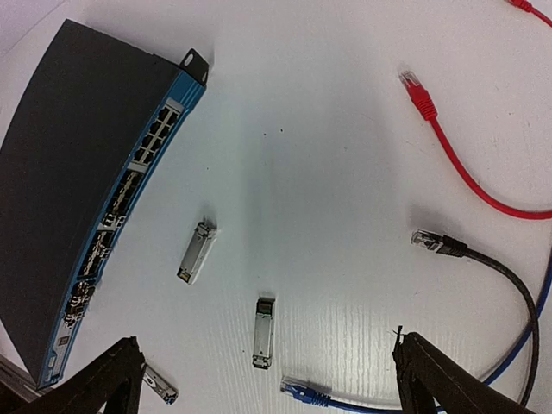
[request] Printed on a clear overhead transparency and flipped over, which side of the blue plug near column 304, row 392 would the red plug near column 416, row 90 show up on, right or left?
[reply] left
[request] Does the red plug near column 416, row 90 sit sideways between the blue plug near column 304, row 392 and the image's right edge?
[reply] yes
[request] To close the horizontal gap between the black plug near column 435, row 243 and the gripper by moving only the gripper, should it be shifted right or left?
[reply] right
[request] Suppose the image is a map with north at the bottom. Is the black plug near column 435, row 243 north of the red plug near column 416, row 90?
[reply] yes
